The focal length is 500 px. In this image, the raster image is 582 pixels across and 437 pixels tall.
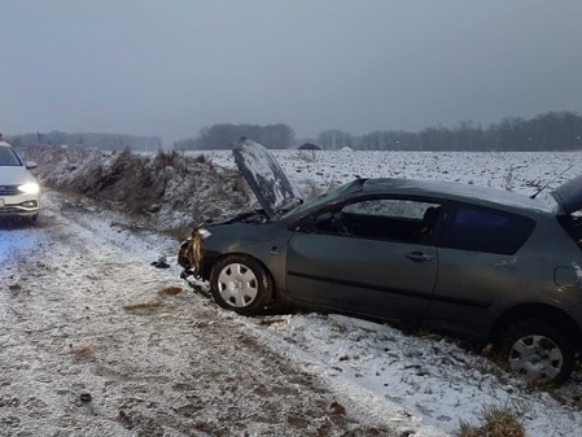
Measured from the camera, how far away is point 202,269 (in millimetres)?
5733

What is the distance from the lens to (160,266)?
708 cm

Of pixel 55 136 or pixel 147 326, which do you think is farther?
pixel 55 136

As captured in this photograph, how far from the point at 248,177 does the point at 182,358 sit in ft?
8.21

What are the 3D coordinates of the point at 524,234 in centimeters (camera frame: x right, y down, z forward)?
(207, 14, 464)

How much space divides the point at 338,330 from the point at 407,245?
3.50 ft

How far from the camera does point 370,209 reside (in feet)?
20.1

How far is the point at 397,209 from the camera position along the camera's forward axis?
602cm

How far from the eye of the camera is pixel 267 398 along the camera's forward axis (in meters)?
3.72

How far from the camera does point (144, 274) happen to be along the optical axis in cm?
671

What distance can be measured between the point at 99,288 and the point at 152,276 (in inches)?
31.7

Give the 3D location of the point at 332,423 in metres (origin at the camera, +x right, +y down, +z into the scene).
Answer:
(0.28, 1.40, 3.48)

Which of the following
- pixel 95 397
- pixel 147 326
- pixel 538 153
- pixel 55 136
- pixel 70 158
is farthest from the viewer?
pixel 55 136

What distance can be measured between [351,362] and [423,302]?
925 mm

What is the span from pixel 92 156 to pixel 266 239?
14.7 m

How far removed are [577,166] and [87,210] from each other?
79.2 feet

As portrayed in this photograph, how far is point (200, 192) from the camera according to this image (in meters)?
11.1

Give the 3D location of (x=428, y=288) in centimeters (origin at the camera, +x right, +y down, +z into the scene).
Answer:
(127, 65, 477)

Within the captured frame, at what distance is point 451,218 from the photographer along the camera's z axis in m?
4.84

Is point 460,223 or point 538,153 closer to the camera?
point 460,223

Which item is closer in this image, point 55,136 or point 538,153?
point 538,153

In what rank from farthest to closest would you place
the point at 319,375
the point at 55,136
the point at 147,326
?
the point at 55,136 → the point at 147,326 → the point at 319,375

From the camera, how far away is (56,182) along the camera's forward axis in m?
16.9
